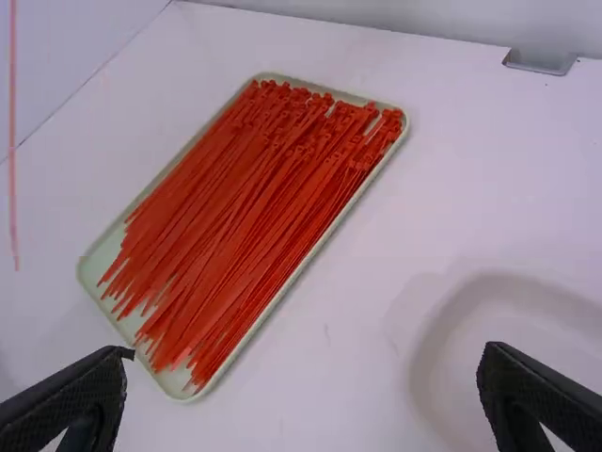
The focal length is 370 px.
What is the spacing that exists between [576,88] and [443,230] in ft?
0.662

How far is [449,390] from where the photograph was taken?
0.266 m

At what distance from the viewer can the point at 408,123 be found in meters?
0.391

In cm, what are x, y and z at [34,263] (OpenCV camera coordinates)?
(-36.8, 4.5, 50.1)

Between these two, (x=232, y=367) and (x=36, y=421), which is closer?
(x=36, y=421)

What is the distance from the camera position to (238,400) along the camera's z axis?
31.7cm

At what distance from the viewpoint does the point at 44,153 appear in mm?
646

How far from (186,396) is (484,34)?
0.518 metres

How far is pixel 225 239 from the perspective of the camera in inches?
15.65

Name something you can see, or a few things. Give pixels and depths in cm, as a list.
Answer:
- pale tray (95, 267): 45.3 cm

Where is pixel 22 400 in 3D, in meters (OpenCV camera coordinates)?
(-0.051, 0.031, 0.066)

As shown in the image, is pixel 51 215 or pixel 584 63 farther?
pixel 51 215

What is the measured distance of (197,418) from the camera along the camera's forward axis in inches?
12.64

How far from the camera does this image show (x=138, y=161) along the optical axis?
1.763 ft

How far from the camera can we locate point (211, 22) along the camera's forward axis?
686 mm

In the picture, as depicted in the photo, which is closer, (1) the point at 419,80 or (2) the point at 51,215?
(1) the point at 419,80

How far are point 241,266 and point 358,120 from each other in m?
0.208

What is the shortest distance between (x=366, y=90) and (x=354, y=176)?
0.487 ft
